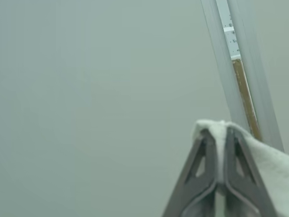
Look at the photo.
[request] Q: distance between the spot at pixel (86, 190) and the spot at pixel (38, 189)?
(A) 8.8 cm
(B) 4.1 cm
[reply] A
[request] The spot at pixel (169, 135) — depth?
(A) 59.7 cm
(B) 35.3 cm
(C) 101.0 cm
[reply] A
[request] What distance is the spot at pixel (38, 189) from the camera at?
(A) 60.8 cm
(B) 133.1 cm
[reply] A
[request] At what distance from the camera does the spot at pixel (86, 190) appear?
(A) 126.2 cm
(B) 28.5 cm
(C) 13.5 cm
(D) 59.9 cm
[reply] D
[request] the camera and the spot at pixel (178, 125) more than 89 cm apart?
(A) No
(B) Yes
[reply] A
[request] please estimate depth for the spot at pixel (280, 25)
(A) 93.6 cm
(B) 60.1 cm
(C) 38.6 cm
[reply] B
